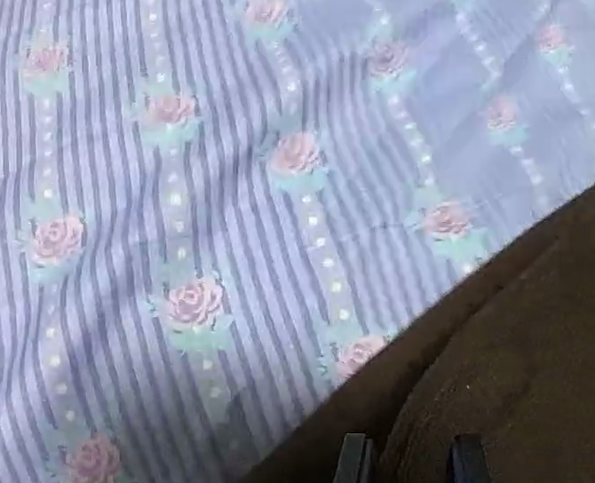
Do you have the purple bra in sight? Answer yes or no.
no
Range to the lilac flowered bed sheet located at (107,111)?
0.208m
Please report the distance between the lens and the spot at (392,33).
0.236m
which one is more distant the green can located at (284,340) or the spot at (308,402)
no green can in this image
